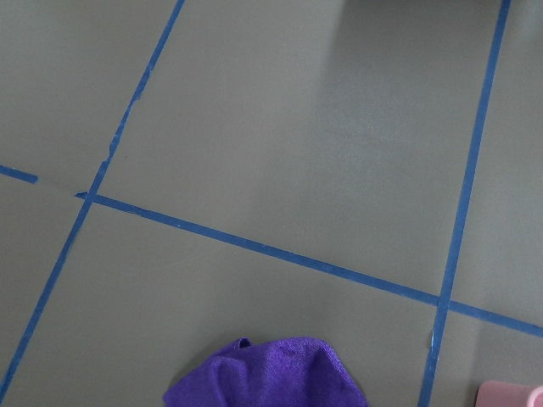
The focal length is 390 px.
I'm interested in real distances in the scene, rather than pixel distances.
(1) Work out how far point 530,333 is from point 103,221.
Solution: 45.9 cm.
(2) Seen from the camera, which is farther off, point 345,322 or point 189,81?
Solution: Point 189,81.
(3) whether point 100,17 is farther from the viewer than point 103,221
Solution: Yes.
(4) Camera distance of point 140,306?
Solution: 41.3 cm.
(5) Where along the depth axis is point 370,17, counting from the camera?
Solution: 49.3 cm.
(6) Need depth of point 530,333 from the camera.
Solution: 38.0 cm.
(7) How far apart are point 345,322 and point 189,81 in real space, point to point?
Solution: 33.5 cm.
